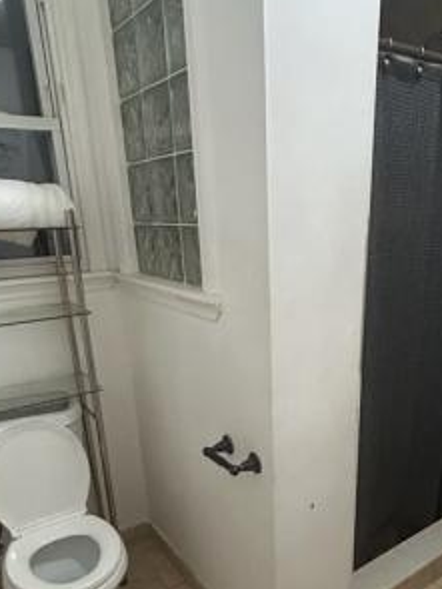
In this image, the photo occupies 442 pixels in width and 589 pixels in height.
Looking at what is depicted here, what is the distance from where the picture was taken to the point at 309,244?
117 centimetres

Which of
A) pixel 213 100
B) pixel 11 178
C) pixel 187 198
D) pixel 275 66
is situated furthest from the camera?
pixel 11 178

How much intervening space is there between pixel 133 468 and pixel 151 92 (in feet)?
4.77

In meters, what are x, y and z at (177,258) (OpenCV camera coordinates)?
(-0.13, -0.09, 1.61)

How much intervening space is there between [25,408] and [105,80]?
3.80 ft

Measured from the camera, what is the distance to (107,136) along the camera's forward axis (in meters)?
1.88

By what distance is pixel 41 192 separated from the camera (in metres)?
1.62

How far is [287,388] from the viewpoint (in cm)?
118

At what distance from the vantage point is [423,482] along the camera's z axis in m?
1.80

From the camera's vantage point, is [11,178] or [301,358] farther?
[11,178]

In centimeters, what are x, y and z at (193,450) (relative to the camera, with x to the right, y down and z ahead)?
(-9, 55, 161)

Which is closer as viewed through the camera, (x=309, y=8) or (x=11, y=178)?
(x=309, y=8)

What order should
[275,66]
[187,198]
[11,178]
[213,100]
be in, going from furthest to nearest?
[11,178], [187,198], [213,100], [275,66]

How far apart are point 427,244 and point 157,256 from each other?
912mm

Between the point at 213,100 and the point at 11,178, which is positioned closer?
the point at 213,100

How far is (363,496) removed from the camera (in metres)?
1.62

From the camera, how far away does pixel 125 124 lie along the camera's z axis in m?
1.84

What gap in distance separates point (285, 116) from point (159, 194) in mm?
674

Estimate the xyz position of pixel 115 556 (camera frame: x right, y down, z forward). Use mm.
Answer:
(-334, 832, 1411)

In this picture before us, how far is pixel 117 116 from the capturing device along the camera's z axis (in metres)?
1.86

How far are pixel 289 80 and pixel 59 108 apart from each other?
3.44ft

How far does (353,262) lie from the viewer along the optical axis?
125cm

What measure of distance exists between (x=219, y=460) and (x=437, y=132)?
46.1 inches
